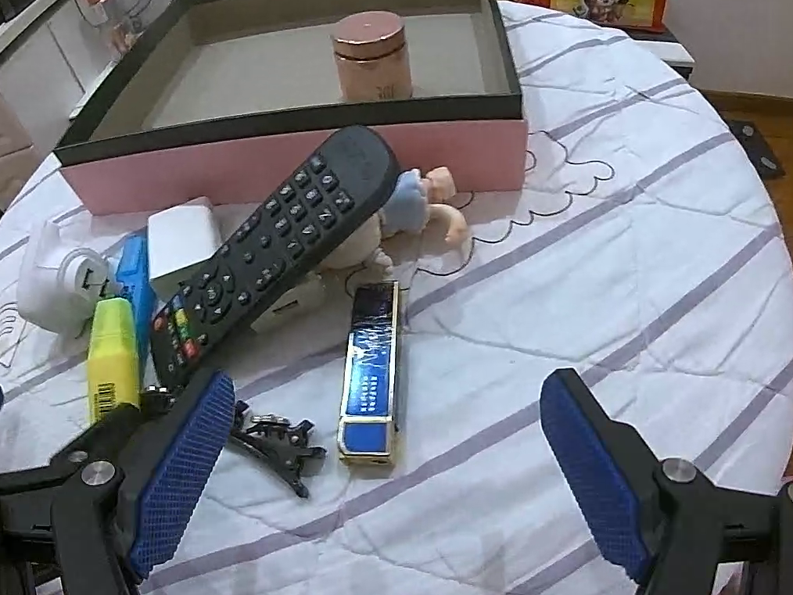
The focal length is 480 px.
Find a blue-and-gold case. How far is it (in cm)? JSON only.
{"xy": [369, 425], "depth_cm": 17.2}
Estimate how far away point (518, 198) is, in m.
0.246
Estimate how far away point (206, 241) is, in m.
0.236
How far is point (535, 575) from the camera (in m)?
0.135
